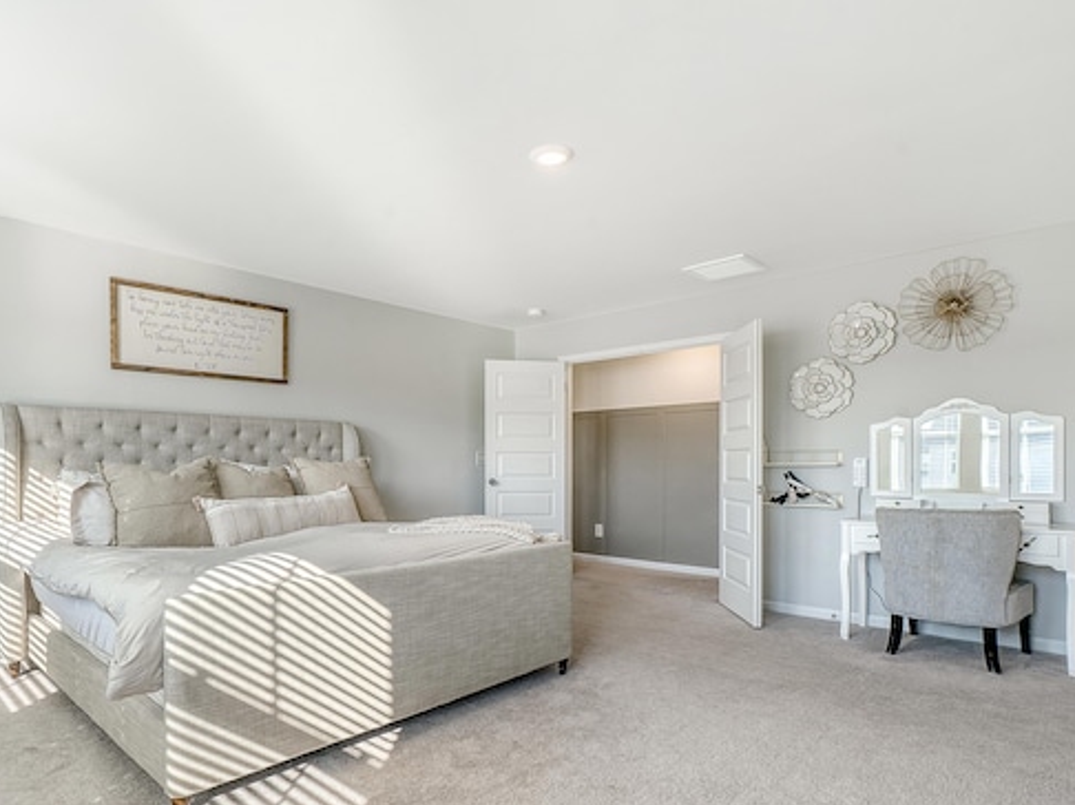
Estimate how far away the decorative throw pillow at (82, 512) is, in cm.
295.3
